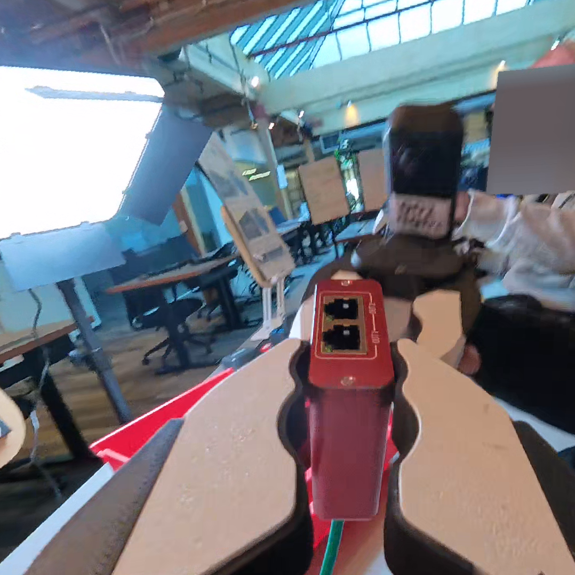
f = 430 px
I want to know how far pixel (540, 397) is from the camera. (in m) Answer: 0.314 m
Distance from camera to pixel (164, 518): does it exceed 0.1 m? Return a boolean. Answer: false
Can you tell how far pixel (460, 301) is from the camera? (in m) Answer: 0.241 m
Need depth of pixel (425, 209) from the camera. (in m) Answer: 0.285 m
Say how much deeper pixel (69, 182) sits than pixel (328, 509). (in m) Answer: 0.563 m
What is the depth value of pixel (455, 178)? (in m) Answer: 0.261 m
